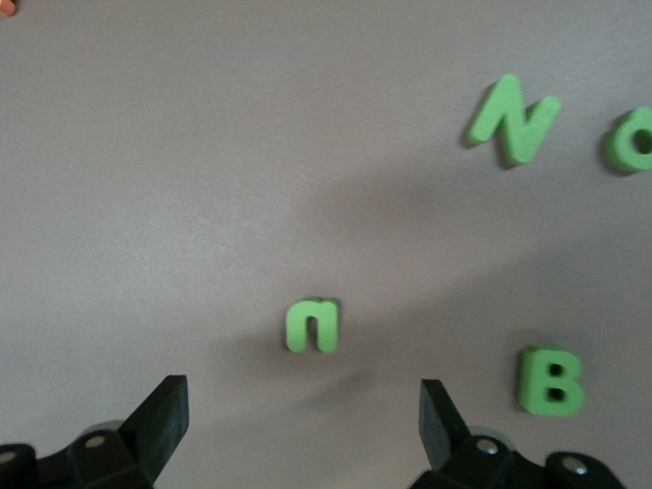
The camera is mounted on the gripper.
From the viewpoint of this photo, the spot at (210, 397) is twenty centimetres away.
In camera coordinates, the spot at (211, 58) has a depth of eighteen centimetres.
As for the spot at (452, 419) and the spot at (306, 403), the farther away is the spot at (306, 403).
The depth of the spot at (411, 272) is nineteen centimetres.
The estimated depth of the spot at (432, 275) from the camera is nineteen centimetres.
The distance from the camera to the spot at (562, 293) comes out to nineteen centimetres.
